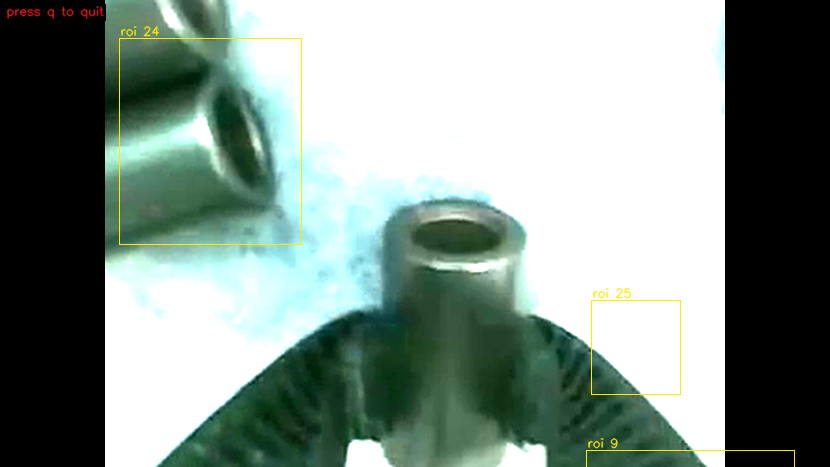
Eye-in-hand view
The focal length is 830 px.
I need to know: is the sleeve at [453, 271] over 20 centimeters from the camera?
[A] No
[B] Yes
[A] No
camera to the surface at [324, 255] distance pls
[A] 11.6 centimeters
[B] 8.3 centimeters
[A] 11.6 centimeters
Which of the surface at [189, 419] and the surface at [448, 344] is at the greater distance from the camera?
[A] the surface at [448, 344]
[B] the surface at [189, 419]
[B] the surface at [189, 419]
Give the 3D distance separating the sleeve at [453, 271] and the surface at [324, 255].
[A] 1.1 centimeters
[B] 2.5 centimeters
[B] 2.5 centimeters
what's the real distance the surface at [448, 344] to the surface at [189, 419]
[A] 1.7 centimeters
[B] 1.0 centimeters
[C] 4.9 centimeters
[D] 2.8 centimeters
[C] 4.9 centimeters
